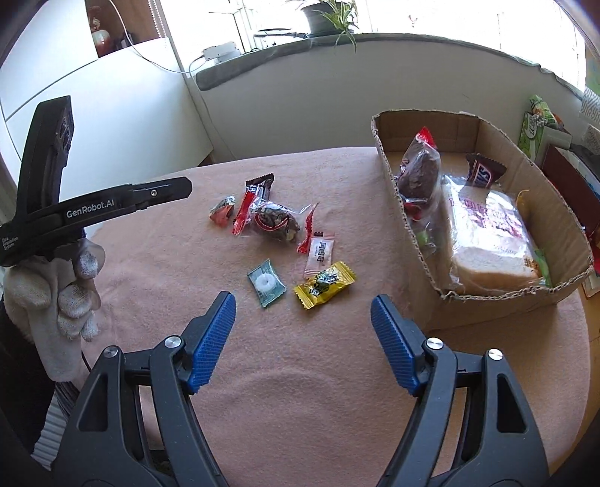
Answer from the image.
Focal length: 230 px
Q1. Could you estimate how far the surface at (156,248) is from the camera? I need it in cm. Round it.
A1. 27 cm

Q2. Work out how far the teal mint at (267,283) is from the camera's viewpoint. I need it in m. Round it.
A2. 0.20 m

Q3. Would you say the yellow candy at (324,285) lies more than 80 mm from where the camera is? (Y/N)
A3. Y

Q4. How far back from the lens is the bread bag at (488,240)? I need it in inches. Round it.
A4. 5 in

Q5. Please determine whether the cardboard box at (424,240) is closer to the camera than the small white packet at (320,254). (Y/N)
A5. Y

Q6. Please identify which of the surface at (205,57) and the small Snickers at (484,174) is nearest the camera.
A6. the small Snickers at (484,174)

